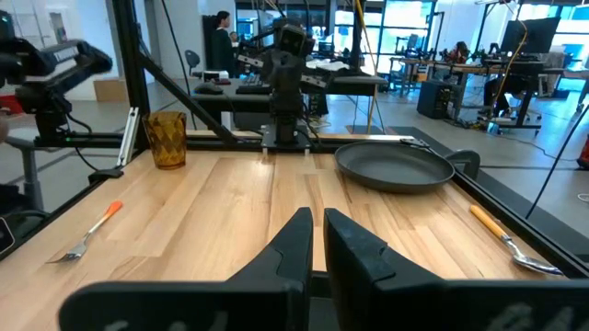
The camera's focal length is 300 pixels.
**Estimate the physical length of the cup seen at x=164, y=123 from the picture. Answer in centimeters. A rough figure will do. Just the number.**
13

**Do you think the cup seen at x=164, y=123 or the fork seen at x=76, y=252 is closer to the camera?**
fork

